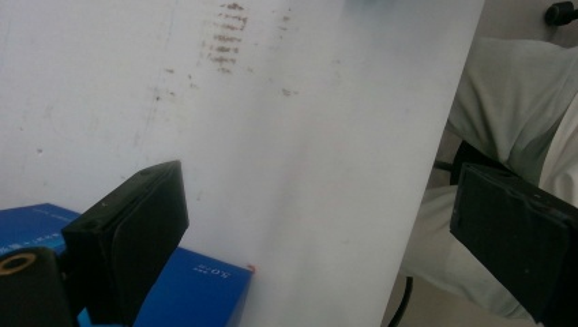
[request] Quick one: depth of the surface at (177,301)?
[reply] 232 millimeters
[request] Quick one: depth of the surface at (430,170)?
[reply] 298 millimeters
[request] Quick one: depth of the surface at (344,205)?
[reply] 305 millimeters
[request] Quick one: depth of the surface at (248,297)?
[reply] 315 millimeters
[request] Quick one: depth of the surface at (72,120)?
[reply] 322 millimeters
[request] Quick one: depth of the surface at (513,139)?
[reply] 429 millimeters
